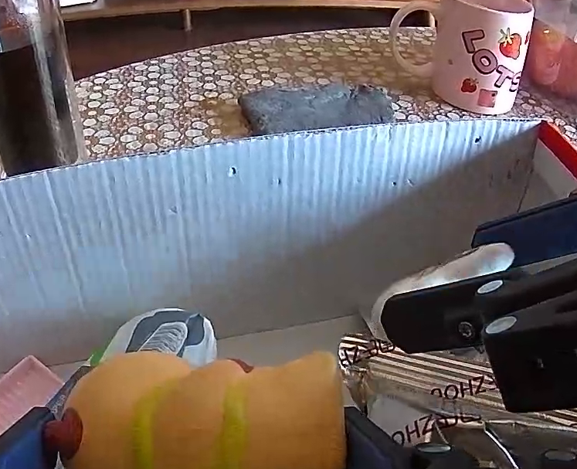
How far does point (x=368, y=45) lie from the point of view of this shot? In centimeters, please. -> It's about 54.9 cm away.
Is point (x=9, y=310) in front of point (x=402, y=242), as seen from the camera? -> yes
So which is further, point (x=12, y=167) or point (x=106, y=342)? -> Point (x=12, y=167) is the farther one.
Using depth, how far is point (x=368, y=45) from point (x=402, y=242)? In centimeters, please. -> It comes to 34.7 cm.
What's the length of the vector from point (x=12, y=167) to point (x=227, y=346)? In centimeters, please. -> About 18.5 cm apart.
